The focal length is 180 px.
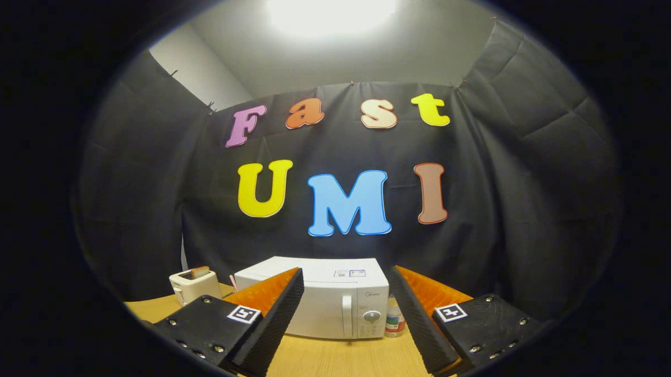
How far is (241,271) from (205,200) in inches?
27.40

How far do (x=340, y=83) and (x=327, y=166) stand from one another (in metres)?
0.658

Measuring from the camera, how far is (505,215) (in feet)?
1.596

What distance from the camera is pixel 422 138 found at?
766 mm

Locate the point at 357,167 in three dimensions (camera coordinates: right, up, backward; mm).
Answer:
(94, 105, -790)

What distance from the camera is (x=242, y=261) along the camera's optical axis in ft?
2.508

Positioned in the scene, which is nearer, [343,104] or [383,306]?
[383,306]

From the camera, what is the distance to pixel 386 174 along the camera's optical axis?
754 mm

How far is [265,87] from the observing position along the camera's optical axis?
2.148m

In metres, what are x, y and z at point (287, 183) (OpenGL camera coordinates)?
(-0.227, 0.027, -0.843)

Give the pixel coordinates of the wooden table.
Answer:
(333, 364)

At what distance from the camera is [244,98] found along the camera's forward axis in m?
2.119

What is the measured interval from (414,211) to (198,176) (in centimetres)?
121.5

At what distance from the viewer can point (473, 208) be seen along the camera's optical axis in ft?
2.026

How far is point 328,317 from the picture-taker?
333mm

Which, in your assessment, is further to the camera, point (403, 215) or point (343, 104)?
point (343, 104)

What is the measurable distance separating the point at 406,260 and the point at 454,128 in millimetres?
764

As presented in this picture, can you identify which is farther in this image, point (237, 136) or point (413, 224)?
point (237, 136)
